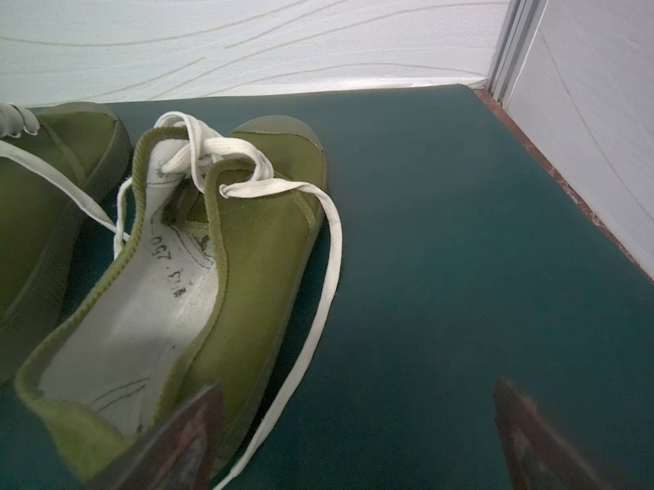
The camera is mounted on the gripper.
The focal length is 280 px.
**Question:** Tell me whether the insole at pixel (146, 293) is left or right of the end effector. Tell me briefly.
**Answer:** Left, as far as I can tell.

**Question:** What distance along the pointing axis separates the jaws from the insole at pixel (146, 293), in millimetres? Tell me briefly.
**Answer:** About 61 millimetres.

